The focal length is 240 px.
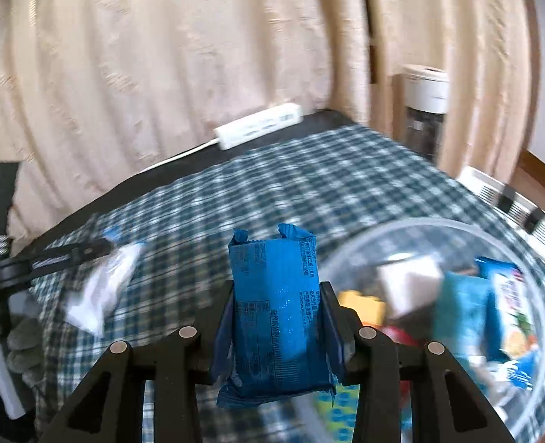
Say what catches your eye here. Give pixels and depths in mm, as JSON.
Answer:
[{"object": "blue packet", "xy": [275, 310], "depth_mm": 96}]

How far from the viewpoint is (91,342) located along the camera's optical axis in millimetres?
195

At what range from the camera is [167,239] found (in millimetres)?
299

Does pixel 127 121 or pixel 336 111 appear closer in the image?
pixel 127 121

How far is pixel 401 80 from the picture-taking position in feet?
1.42

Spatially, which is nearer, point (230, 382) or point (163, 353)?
point (163, 353)

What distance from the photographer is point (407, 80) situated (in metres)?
0.40

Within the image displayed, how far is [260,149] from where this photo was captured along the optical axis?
0.43 meters

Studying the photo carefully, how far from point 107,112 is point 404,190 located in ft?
1.74

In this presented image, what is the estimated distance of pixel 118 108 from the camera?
1.162 feet

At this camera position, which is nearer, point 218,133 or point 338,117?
point 218,133

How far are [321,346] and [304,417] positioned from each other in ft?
0.21

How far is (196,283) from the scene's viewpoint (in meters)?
0.23

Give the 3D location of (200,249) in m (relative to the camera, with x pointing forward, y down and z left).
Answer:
(0.271, 0.032, 0.085)

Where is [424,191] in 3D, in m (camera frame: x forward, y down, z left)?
(0.259, -0.039, -0.194)

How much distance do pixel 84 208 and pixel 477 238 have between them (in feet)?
2.35

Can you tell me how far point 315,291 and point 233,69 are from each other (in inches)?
17.96

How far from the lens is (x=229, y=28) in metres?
0.33
